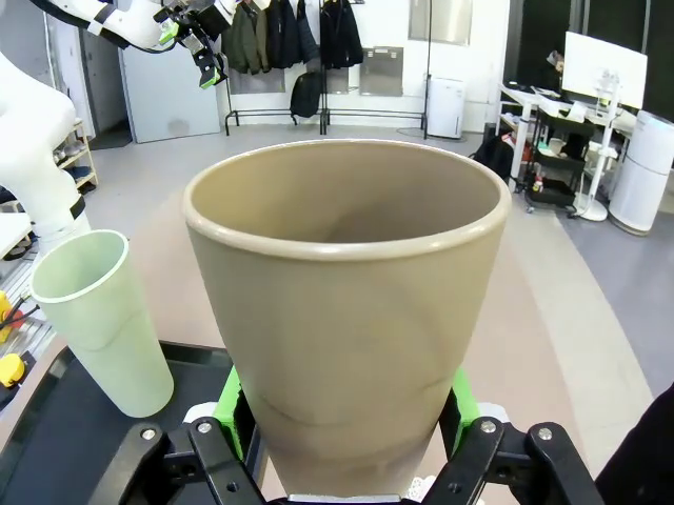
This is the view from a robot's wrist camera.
proximity winner the point at [151, 407] vs the brown cup located at [348, 317]:
the brown cup located at [348, 317]
the point at [402, 351] distance from the brown cup located at [348, 317]:
0.6 inches
the point at [633, 285] camera distance:
68.6 inches
the point at [191, 163] depth:
120.9 inches
